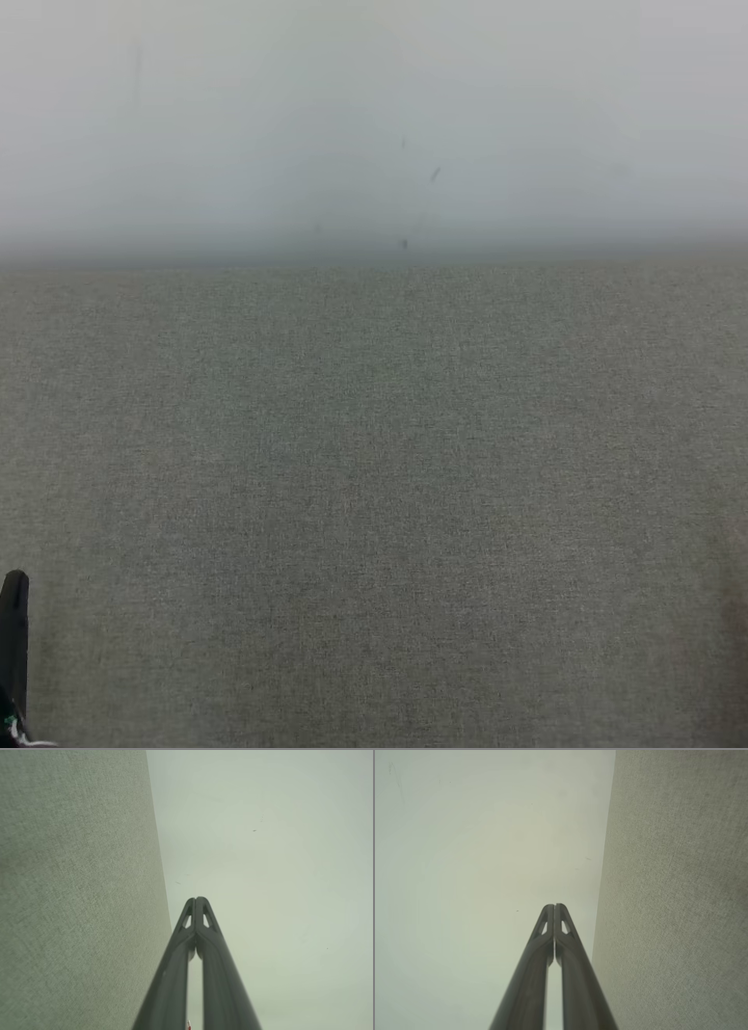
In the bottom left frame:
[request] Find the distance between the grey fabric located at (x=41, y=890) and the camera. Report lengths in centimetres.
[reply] Roughly 14.6 centimetres.
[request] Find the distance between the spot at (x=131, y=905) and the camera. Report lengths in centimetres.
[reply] Roughly 31.4 centimetres.
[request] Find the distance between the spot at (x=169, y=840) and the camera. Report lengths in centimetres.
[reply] Roughly 57.5 centimetres.
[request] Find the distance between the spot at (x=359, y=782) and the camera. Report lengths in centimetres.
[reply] Roughly 43.2 centimetres.
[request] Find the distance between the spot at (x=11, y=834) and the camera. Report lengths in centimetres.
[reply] Roughly 12.5 centimetres.
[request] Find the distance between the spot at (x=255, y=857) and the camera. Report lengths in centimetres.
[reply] Roughly 53.8 centimetres.
